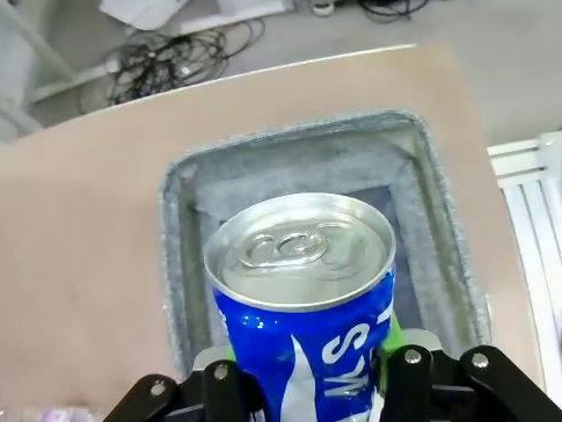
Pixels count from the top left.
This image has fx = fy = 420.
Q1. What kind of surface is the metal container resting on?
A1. A light brown tabletop

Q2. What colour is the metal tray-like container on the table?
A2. Grey

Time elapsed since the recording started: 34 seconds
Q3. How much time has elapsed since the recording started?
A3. 34 seconds have elapsed since the recording started.

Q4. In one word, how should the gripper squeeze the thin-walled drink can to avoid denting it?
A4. Gently

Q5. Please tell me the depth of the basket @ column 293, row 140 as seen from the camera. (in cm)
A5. Seen from the camera, the basket @ column 293, row 140 lies at a depth of 34.6 centimetres.

